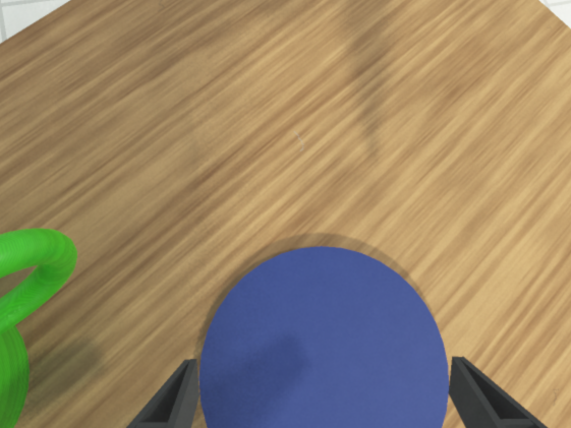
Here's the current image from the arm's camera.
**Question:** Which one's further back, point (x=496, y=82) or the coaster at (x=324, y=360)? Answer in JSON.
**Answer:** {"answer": "point (x=496, y=82)"}

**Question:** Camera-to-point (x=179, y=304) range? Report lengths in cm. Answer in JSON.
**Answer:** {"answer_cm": 17.5}

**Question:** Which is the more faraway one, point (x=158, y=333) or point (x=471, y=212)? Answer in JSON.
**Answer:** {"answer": "point (x=471, y=212)"}

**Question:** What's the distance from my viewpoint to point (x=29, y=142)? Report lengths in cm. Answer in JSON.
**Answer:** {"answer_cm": 18.3}

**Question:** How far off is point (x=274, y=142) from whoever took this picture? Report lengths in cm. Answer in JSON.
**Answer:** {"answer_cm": 19.8}

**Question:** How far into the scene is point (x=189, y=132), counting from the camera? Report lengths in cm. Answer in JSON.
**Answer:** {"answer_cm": 19.4}

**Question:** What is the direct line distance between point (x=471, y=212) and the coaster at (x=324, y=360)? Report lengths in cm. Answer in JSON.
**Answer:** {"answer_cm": 9.1}

